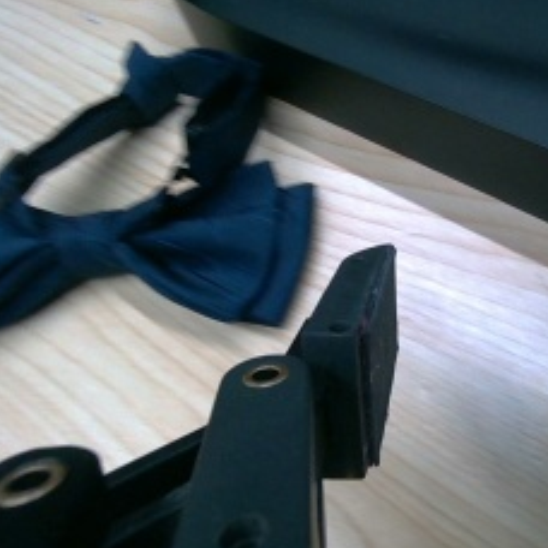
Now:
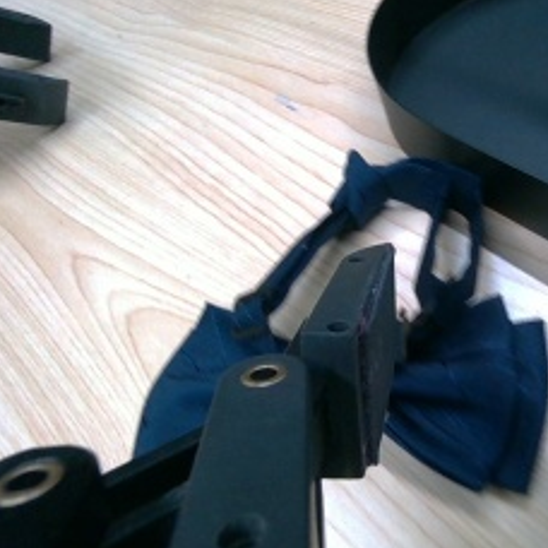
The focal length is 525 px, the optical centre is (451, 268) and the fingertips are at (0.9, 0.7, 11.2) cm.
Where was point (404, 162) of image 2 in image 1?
[188, 52]
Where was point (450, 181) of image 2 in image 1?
[234, 70]
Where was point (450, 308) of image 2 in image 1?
[220, 176]
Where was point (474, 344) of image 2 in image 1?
[239, 204]
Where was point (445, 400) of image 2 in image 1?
[206, 251]
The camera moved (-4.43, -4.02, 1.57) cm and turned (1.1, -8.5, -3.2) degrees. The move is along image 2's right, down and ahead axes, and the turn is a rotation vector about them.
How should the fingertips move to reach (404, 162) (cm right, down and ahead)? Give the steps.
In image 1: (188, 52)
Lens distortion: small
Corrected for the turn = (188, 52) rotated by (-1.1, 8.5, 3.2) degrees = (292, 64)
Disparity in x = 292 - 404 = -112 px
Pixels from centre = 292 - 451 = -159 px
Depth = (focal length * move right - pixels from centre * move ahead) / disparity = (525 * (-4.43) - (-159) * 1.57) / (-112) = (-2325.75 - (-249.63)) / (-112) = -2076.12 / (-112) = 18.5 cm
Right of the camera = (x - centre x) * depth / focal length = (404 - 451) * 18.5 / 525 = -1.7 cm
Down from the camera = (y - centre y) * depth / focal length = (162 - 268) * 18.5 / 525 = -3.7 cm
From the fingertips = (right, down, depth) - fingertips = (-1.7, -3.7, 18.5) - (0.9, 0.7, 11.2) = (-2.6, -4.4, 7.3) cm
Between the fingers? no
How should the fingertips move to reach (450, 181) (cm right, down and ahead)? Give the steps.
In image 1: (234, 70)
Lens distortion: small
Corrected for the turn = (234, 70) rotated by (-1.1, 8.5, 3.2) degrees = (332, 81)
Disparity in x = 332 - 450 = -118 px
Pixels from centre = 332 - 451 = -119 px
Depth = (focal length * move right - pixels from centre * move ahead) / disparity = (525 * (-4.43) - (-119) * 1.57) / (-118) = (-2325.75 - (-186.83)) / (-118) = -2138.92 / (-118) = 18.1 cm
Right of the camera = (x - centre x) * depth / focal length = (450 - 451) * 18.1 / 525 = 0.0 cm
Down from the camera = (y - centre y) * depth / focal length = (181 - 268) * 18.1 / 525 = -3.0 cm
From the fingertips = (right, down, depth) - fingertips = (0.0, -3.0, 18.1) - (0.9, 0.7, 11.2) = (-0.9, -3.7, 6.9) cm
Between the fingers? no
